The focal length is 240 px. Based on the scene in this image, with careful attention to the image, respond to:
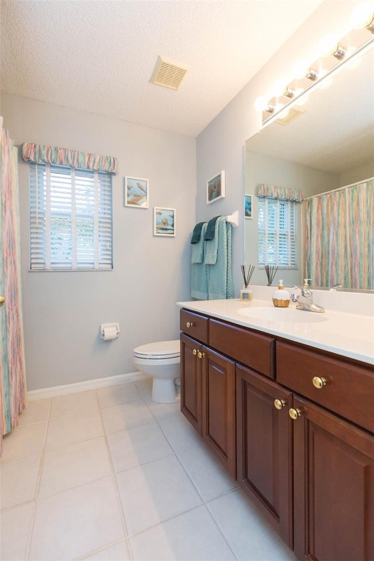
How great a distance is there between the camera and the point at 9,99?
1.90 metres

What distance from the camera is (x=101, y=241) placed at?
2.21 meters

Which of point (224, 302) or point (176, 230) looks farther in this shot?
point (176, 230)

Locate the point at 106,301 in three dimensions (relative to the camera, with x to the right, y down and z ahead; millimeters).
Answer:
(-747, 191, 2242)

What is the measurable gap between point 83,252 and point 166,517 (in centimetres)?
188

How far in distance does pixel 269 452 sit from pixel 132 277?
179 centimetres

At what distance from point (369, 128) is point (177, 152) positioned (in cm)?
178

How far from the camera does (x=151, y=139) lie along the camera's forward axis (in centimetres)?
236

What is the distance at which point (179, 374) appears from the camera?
1913 mm

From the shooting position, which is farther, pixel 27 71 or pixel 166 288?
pixel 166 288

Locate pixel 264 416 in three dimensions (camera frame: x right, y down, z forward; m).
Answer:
(0.29, 0.50, 0.90)

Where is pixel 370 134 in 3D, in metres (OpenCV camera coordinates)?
(0.81, -0.65, 1.07)

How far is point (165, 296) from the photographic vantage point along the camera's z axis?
8.08 feet

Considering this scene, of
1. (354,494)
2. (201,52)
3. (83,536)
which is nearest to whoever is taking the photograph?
(354,494)

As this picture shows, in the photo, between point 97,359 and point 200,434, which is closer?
point 200,434

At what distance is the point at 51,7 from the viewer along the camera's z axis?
129 cm

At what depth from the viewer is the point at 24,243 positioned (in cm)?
197

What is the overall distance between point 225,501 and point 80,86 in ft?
8.98

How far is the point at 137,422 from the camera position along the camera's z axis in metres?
1.69

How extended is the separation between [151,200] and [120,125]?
709 millimetres

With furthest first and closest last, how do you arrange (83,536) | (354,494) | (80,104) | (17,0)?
(80,104)
(17,0)
(83,536)
(354,494)

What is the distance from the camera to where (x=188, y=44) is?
149cm

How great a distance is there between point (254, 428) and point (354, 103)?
1510mm
